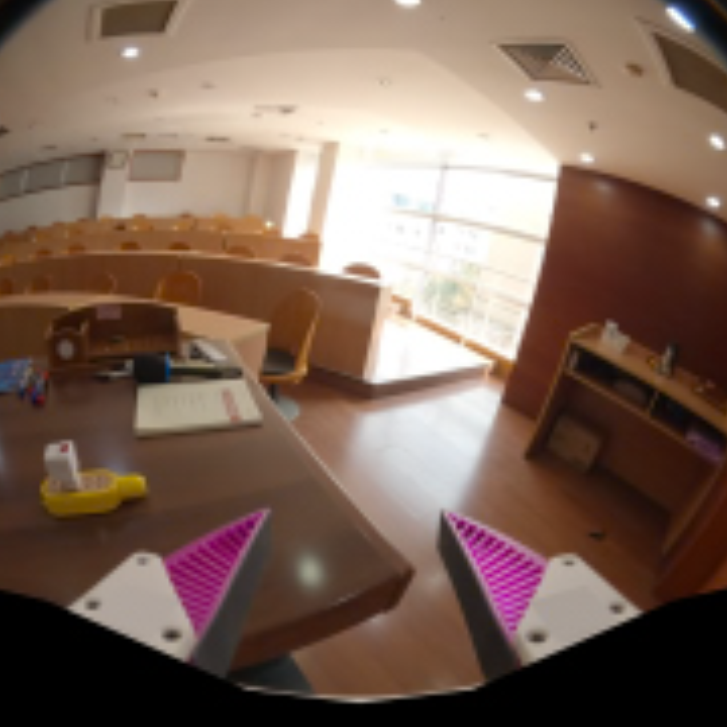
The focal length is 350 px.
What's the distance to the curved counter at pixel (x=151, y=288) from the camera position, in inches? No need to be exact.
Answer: 106 inches from the camera.
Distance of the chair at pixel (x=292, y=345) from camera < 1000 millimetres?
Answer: no
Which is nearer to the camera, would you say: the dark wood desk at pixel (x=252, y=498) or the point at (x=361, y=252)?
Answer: That's the dark wood desk at pixel (x=252, y=498).
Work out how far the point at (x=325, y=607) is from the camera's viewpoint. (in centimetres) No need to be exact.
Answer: It's about 33 centimetres away.
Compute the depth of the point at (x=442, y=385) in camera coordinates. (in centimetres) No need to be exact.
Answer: Estimated at 352 centimetres.
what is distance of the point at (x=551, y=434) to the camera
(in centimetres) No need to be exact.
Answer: The camera is 274 centimetres from the point at (x=551, y=434).
